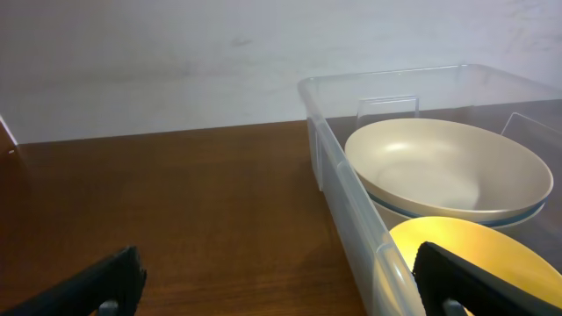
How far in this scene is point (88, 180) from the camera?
0.472 meters

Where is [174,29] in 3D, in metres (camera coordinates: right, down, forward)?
(-0.204, -0.245, 0.535)

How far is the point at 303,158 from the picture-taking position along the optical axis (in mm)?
490

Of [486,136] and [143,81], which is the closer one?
[486,136]

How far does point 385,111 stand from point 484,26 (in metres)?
0.325

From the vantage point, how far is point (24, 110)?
587 mm

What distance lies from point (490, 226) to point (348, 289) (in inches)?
5.46

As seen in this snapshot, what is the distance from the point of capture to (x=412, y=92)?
43.4 cm

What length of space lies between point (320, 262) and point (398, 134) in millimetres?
218

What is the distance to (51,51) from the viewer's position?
0.539 m

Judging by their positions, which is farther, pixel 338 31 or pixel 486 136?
pixel 338 31

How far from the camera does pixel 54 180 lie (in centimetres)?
47.9

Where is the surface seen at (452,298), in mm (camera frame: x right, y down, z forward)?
(47, 38, 77)

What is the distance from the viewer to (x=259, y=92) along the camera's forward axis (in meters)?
0.602

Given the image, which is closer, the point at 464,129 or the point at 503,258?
the point at 503,258

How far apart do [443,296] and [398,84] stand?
399 millimetres

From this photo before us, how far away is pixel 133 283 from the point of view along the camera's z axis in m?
0.089

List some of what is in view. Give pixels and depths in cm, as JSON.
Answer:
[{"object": "container wall", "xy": [352, 206], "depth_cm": 18.9}]
